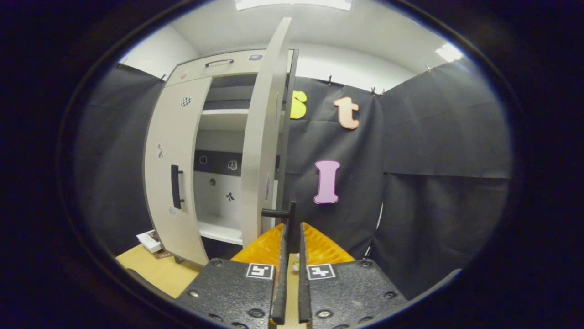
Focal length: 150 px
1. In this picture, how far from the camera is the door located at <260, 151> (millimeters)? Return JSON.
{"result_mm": 117}
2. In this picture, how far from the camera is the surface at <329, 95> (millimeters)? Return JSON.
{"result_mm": 990}
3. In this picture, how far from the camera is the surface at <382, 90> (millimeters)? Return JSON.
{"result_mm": 1039}
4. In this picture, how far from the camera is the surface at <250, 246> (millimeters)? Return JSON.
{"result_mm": 93}
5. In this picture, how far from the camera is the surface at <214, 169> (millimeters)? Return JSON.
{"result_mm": 666}
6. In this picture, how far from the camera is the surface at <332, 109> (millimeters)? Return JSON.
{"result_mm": 969}
